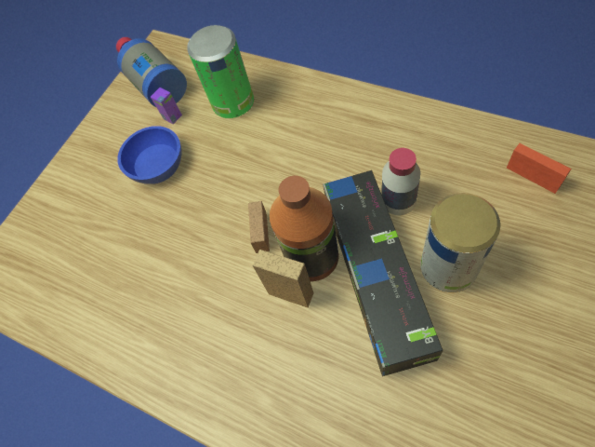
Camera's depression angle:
61 degrees
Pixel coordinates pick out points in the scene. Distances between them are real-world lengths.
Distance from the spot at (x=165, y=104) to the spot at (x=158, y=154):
0.072 m
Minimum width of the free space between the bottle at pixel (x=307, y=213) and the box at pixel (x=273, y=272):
0.011 m
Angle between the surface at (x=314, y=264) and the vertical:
0 degrees
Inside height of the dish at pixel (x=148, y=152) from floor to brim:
0.026 m
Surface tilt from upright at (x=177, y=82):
0 degrees
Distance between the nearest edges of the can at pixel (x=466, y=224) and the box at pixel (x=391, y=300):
0.020 m
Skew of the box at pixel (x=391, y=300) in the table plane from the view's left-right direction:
76 degrees
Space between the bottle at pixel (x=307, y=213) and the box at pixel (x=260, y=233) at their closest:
0.022 m
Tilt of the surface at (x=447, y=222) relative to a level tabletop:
0 degrees
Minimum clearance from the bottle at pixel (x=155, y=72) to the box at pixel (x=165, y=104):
0.007 m
